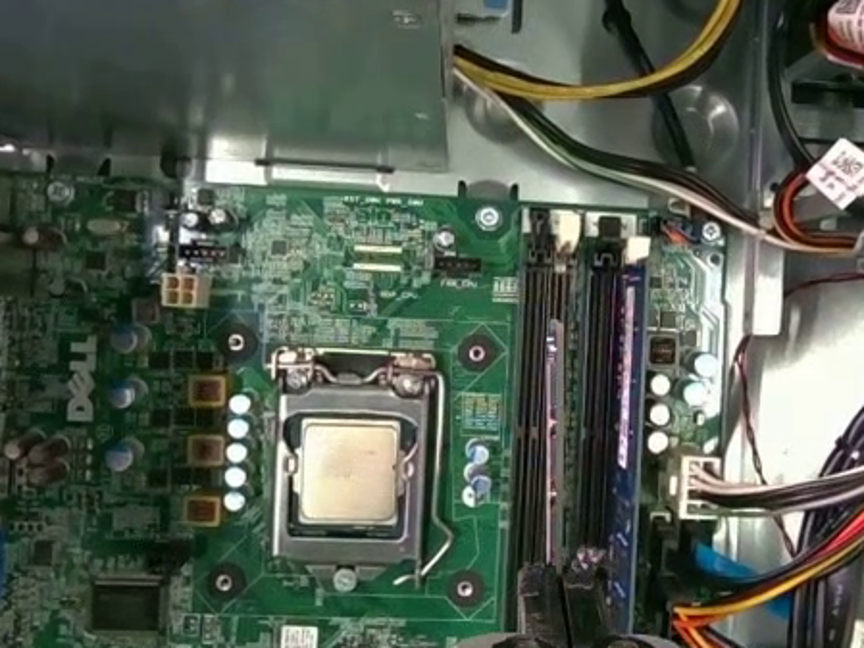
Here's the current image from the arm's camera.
Query: To centre the motherboard seen at (274, 431) in the shot, which way should the camera pan, right or left? Format: JSON
Result: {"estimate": "left"}
Query: Suppose two copies of the motherboard seen at (274, 431) slid sideways at the same speed in opposite directions. Which way, left or right, is the one that exits the photo last going? Format: JSON
Result: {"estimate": "right"}
